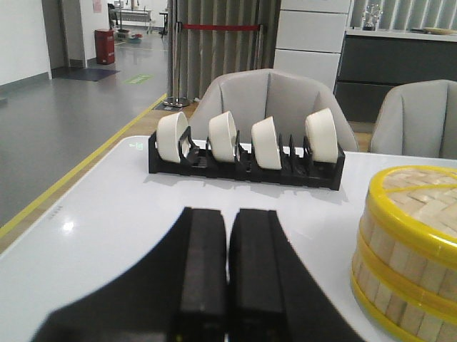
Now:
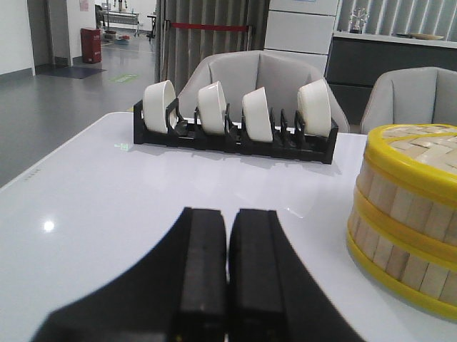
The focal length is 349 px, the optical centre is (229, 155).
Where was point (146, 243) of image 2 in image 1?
hidden
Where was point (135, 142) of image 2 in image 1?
[150, 172]
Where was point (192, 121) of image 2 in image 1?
[204, 147]
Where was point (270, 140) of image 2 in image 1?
[279, 167]
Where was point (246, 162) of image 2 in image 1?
[256, 190]
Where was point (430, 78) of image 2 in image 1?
[441, 92]
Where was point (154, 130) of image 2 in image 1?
[168, 159]
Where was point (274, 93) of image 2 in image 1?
[284, 110]
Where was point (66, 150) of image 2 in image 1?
[86, 183]
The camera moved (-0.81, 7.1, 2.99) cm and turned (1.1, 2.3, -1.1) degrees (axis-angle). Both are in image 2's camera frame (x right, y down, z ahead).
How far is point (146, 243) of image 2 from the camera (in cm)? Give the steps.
Same point in image 1: hidden, so can't triangulate
Depth by eye ~ 41.5 cm
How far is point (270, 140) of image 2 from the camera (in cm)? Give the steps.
Same point in image 1: (279, 167)
Lens distortion: small
Without the rotation = (279, 167) rotated by (-1.1, -2.3, 1.1) degrees = (265, 174)
Parallax in y = 174 - 140 = 34 px
Pixels from centre = 174 - 155 = 19 px
Depth = (focal length * move down - pixels from centre * move ahead) / parallax = (349 * 7.1 - 19 * 2.99) / 34 = (2477.9 - 56.81) / 34 = 2421.09 / 34 = 71.2 cm
